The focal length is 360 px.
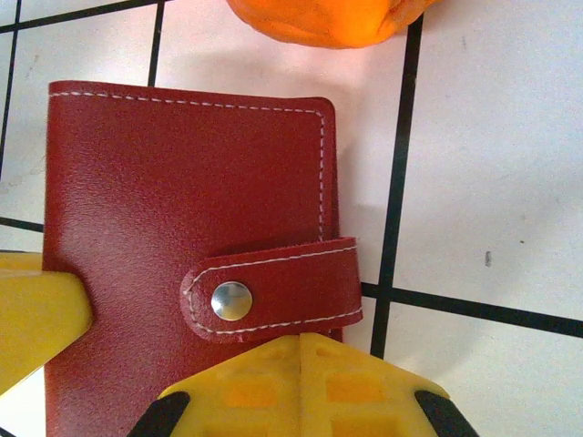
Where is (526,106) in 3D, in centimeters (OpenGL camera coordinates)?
(5.9, 2.9, -8.9)

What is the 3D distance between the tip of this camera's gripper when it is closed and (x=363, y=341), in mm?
21

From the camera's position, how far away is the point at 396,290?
0.099 m

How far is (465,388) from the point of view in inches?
3.59

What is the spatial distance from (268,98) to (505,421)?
99mm

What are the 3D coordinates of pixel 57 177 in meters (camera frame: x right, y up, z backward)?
(-0.057, 0.011, -0.088)

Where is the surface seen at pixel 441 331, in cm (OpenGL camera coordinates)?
(4.0, -2.9, -9.4)

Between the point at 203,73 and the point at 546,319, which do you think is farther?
the point at 203,73

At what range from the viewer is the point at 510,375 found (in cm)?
8.7

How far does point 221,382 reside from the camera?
6.8 centimetres

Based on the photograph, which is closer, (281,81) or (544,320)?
(544,320)

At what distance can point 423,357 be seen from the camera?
9.6cm

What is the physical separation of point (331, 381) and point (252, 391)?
0.015m

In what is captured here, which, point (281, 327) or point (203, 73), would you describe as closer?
point (281, 327)

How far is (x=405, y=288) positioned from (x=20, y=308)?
92mm

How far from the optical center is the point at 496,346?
3.49 inches

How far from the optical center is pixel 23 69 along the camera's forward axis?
18.0 centimetres

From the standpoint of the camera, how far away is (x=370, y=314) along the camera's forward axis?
102mm

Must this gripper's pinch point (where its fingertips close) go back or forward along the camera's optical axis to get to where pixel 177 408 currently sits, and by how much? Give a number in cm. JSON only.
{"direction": "back", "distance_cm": 3.3}

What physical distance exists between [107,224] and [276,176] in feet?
0.143

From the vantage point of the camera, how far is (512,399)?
3.41 inches

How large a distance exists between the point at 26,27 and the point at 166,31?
0.314 feet

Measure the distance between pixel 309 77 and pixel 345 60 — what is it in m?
0.012

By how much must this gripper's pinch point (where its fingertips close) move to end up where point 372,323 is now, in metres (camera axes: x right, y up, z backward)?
(0.021, 0.006, -0.009)

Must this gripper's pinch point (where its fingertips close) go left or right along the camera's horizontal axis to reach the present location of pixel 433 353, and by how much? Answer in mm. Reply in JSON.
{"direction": "right", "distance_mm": 36}
